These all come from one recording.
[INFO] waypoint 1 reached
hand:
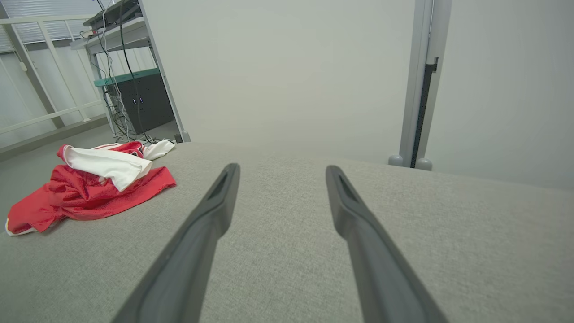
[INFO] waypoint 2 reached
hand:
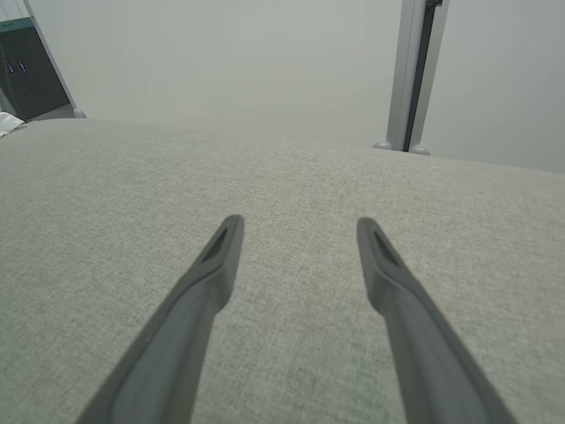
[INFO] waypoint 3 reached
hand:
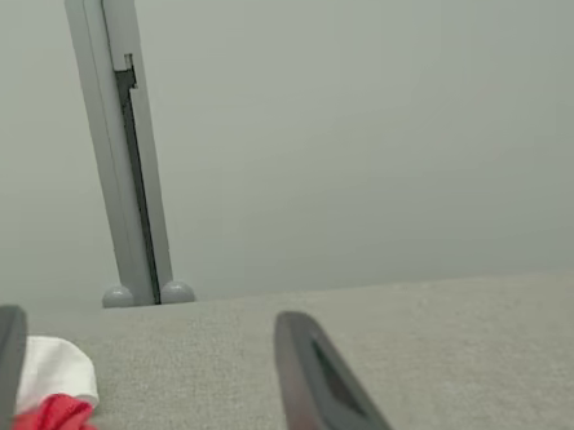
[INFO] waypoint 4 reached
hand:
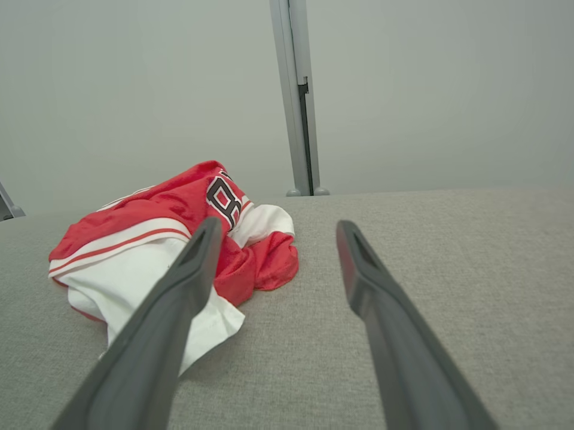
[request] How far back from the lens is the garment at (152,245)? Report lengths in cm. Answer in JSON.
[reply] {"result_cm": 21.0}
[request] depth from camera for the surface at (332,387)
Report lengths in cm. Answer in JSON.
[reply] {"result_cm": 18.1}
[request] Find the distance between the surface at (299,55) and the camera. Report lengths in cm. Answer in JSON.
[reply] {"result_cm": 59.4}
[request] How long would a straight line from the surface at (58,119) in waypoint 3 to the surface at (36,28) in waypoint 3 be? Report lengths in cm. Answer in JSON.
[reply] {"result_cm": 9.1}
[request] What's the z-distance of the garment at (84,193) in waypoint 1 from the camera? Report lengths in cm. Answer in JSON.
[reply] {"result_cm": 34.0}
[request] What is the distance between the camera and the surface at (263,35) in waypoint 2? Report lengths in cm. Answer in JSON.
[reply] {"result_cm": 54.9}
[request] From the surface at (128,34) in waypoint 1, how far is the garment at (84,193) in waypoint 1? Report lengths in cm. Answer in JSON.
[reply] {"result_cm": 118.9}
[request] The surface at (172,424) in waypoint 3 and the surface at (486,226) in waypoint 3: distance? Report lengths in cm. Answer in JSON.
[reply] {"result_cm": 51.4}
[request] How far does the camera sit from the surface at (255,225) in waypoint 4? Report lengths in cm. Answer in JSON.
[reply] {"result_cm": 29.2}
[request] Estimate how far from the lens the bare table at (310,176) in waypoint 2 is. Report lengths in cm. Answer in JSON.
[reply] {"result_cm": 23.9}
